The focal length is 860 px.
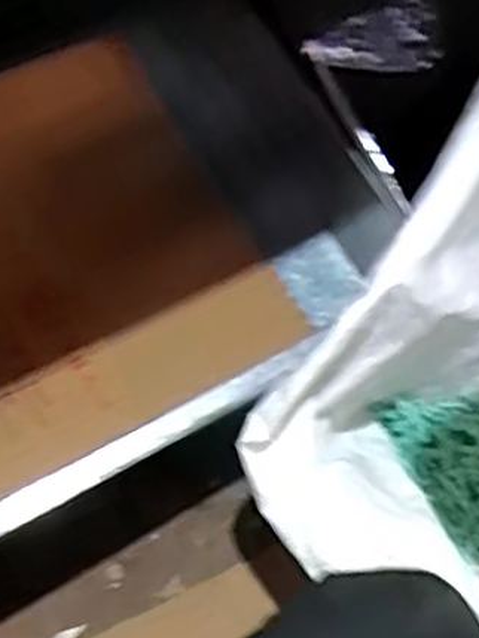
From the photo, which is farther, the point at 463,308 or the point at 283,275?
the point at 283,275

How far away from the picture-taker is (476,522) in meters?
0.91

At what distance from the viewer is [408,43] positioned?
0.93m

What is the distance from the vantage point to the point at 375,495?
0.84m

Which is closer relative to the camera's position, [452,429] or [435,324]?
[435,324]

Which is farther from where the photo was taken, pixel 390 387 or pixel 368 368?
pixel 390 387

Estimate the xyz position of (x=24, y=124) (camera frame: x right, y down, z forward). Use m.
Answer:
(-0.235, -0.211, 1.012)

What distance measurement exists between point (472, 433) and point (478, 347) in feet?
0.39

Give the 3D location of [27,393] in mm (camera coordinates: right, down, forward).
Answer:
(-232, 84, 969)

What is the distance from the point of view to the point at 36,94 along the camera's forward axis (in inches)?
38.84

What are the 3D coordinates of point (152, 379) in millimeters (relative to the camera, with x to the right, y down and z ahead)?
(-101, 73, 1017)

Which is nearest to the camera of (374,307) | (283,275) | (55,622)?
(374,307)

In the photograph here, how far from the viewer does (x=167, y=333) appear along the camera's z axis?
1.02 metres

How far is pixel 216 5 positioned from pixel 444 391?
19.01 inches

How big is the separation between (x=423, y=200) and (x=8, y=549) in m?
0.60

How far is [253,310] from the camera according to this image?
1056mm

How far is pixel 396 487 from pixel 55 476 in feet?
1.12

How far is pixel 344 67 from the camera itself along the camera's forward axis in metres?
0.94

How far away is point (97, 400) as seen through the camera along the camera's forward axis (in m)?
0.99

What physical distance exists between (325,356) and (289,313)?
328 millimetres

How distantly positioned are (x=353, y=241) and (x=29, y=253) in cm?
40.0

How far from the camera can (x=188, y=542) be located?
1.00m

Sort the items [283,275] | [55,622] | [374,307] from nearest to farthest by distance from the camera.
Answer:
[374,307] < [55,622] < [283,275]
